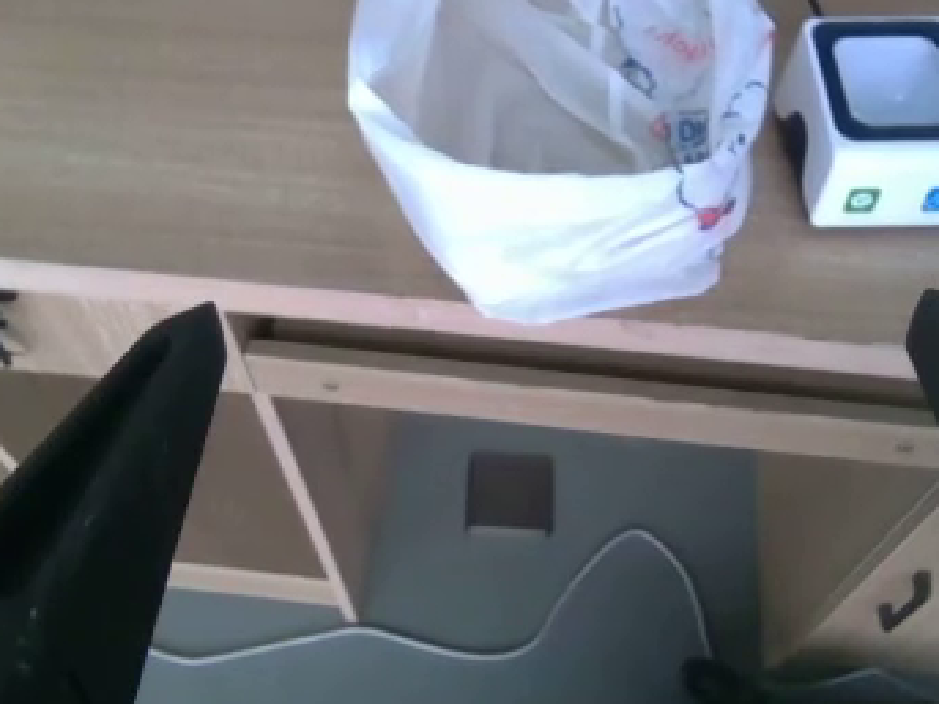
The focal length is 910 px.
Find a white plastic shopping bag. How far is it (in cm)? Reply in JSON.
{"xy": [562, 26], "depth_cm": 59.2}
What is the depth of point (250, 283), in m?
0.484
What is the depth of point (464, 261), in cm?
42.0
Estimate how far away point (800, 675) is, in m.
1.037
